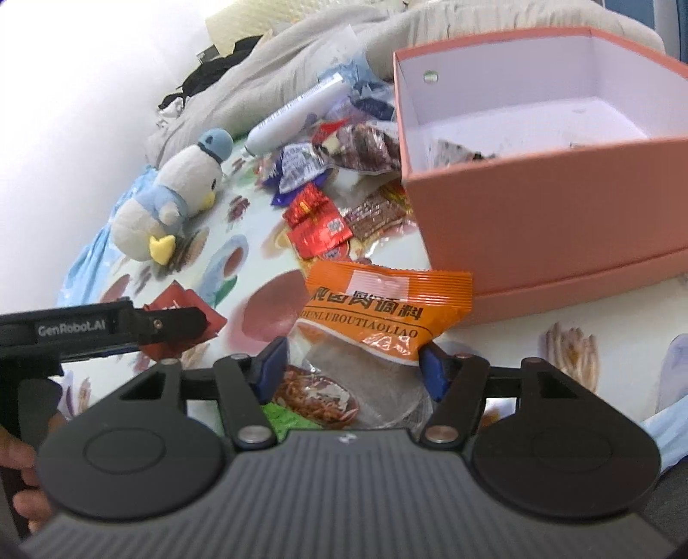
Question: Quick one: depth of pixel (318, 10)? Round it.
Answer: 55 inches.

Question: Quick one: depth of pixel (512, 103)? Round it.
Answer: 15 inches.

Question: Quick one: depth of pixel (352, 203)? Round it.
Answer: 14 inches.

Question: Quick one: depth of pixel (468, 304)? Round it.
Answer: 5 inches.

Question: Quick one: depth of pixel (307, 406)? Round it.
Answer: 4 inches.

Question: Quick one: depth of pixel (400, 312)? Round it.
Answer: 5 inches.

